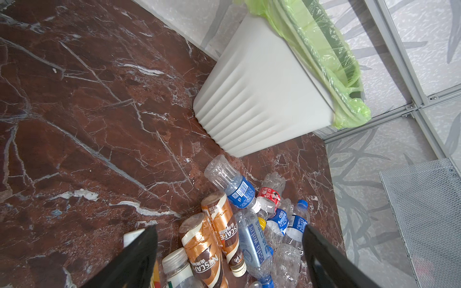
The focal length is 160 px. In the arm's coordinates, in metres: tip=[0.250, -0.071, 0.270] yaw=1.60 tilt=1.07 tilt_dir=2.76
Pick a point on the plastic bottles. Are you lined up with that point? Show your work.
Plastic bottles: pixel (207, 249)
Where the gripper would land if lowered vertically: (140, 233)
Gap right in the image ≈ 0.101 m
Gap up in the image ≈ -0.024 m
Image right, in the arm's axes = (cos(yaw), sin(yaw)) = (cos(1.60), sin(1.60)) = (-0.029, 1.000)
Image up, in the arm's axes = (-sin(yaw), cos(yaw)) = (-1.000, -0.029)
Move = gap right × image right + gap up × image up = 0.101 × (-0.029, 1.000) + (-0.024) × (-1.000, -0.029) = (0.021, 0.102) m
Target = tip + move = (0.250, -0.071) + (0.021, 0.102) = (0.271, 0.031) m
Length of the move = √(0.021² + 0.102²) = 0.104 m
Lined up (within 0.02 m)? 0.104 ≥ 0.02, so no
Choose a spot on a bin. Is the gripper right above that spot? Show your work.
Bin: pixel (262, 99)
Where the gripper would land if lowered vertically: (140, 233)
Gap right in the image ≈ 0.112 m
Gap up in the image ≈ 0.191 m
Image right, in the arm's axes = (cos(yaw), sin(yaw)) = (cos(1.60), sin(1.60)) = (-0.029, 1.000)
Image up, in the arm's axes = (-sin(yaw), cos(yaw)) = (-1.000, -0.029)
Move = gap right × image right + gap up × image up = 0.112 × (-0.029, 1.000) + 0.191 × (-1.000, -0.029) = (-0.194, 0.106) m
Target = tip + move = (0.250, -0.071) + (-0.194, 0.106) = (0.056, 0.035) m
Length of the move = √((-0.194)² + 0.106²) = 0.221 m
Lined up (within 0.02 m)? 0.221 ≥ 0.02, so no
